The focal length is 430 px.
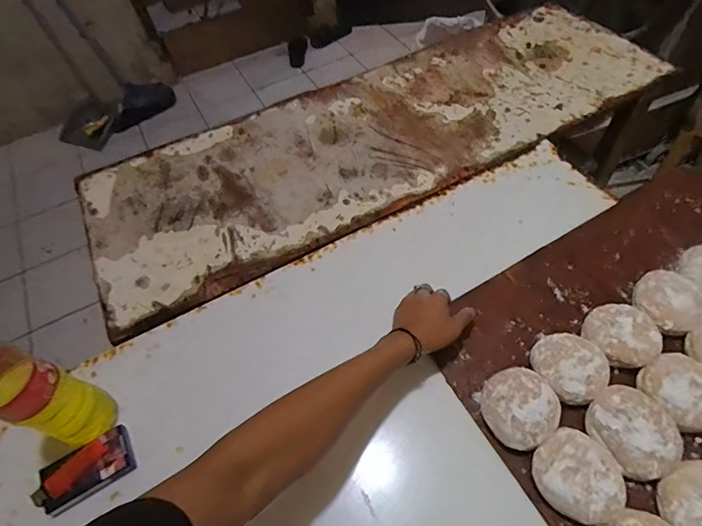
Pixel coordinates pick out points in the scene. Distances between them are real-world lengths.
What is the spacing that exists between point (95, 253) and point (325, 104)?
52.0cm

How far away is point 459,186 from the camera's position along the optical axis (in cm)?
73.0

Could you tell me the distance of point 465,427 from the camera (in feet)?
1.923

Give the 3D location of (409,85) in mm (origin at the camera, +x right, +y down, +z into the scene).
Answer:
(128, -386, 916)

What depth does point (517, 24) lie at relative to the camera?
3.328ft

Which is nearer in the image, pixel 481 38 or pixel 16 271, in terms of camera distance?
pixel 481 38

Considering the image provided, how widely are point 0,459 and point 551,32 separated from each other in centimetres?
127.4

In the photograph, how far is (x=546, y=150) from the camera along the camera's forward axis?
2.487ft

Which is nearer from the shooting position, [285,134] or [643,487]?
[643,487]

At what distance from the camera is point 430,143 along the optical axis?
81.5cm

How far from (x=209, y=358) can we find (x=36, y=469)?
0.729ft

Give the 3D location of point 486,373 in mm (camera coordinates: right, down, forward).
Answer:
(175, 140, 546)

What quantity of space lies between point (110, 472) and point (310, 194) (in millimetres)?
485

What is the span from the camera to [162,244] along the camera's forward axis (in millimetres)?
738

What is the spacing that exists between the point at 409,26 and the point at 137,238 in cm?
241.0

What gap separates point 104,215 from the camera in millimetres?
776

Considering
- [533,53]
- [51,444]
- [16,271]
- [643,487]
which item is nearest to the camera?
[643,487]

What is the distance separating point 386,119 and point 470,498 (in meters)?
0.673

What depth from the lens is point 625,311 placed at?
1.744 feet

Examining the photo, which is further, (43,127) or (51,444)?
(43,127)

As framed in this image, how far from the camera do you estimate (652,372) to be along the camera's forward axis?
486mm

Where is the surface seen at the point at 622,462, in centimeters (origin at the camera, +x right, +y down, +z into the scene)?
(29.2, 21.4, 45.2)

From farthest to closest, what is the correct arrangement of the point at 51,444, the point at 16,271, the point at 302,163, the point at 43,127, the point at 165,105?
the point at 165,105
the point at 43,127
the point at 16,271
the point at 302,163
the point at 51,444
